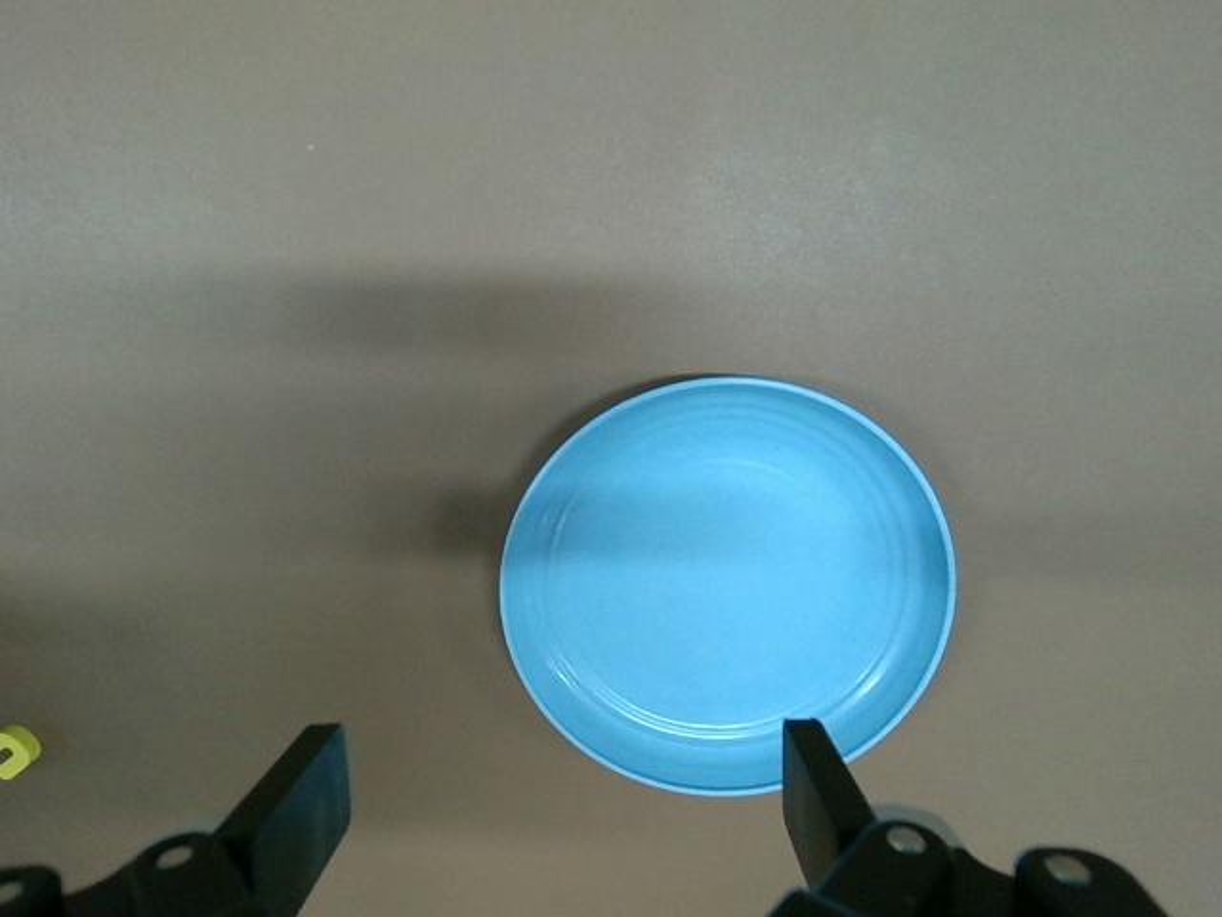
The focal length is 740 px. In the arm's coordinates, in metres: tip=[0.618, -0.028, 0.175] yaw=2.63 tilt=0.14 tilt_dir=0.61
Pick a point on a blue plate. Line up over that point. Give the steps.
Blue plate: at (728, 568)
Where the gripper would land: (610, 502)
Error right in the image ≈ 0.053 m
Error up in the image ≈ -0.032 m
Image right, in the arm's axes = (cos(yaw), sin(yaw)) = (cos(2.63), sin(2.63)) = (-0.872, 0.490)
Image up, in the arm's axes = (-sin(yaw), cos(yaw)) = (-0.490, -0.872)
Move = error right · image right + error up · image up = 0.053 · (-0.872, 0.490) + (-0.032) · (-0.490, -0.872) = (-0.031, 0.054) m
New position = tip + move = (0.618, -0.028) + (-0.031, 0.054) = (0.587, 0.026) m
Length of the move = √((-0.031)² + 0.054²) = 0.062 m
Already lined up (within 0.02 m)? 0.062 ≥ 0.02, so no
